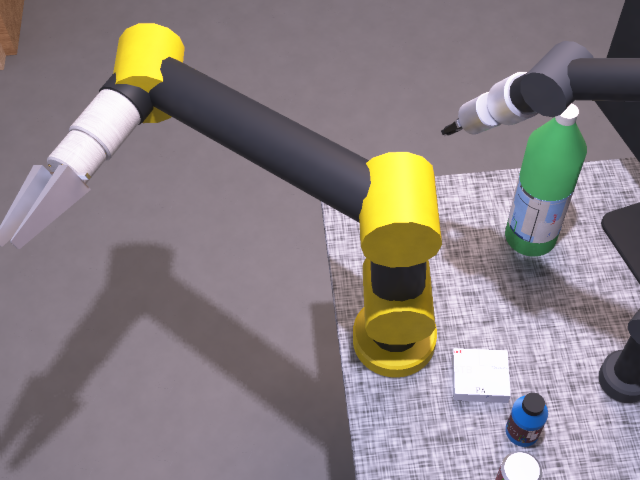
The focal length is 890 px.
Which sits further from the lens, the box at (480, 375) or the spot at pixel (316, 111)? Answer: the spot at pixel (316, 111)
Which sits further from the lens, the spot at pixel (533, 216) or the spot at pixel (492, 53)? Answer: the spot at pixel (492, 53)
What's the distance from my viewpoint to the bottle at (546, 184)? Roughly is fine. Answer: 4 ft
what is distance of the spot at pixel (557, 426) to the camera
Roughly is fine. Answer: 4 ft
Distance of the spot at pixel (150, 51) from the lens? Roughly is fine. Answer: 4 ft
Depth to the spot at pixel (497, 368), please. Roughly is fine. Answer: 4 ft
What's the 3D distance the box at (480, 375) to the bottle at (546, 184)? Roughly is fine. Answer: 1 ft
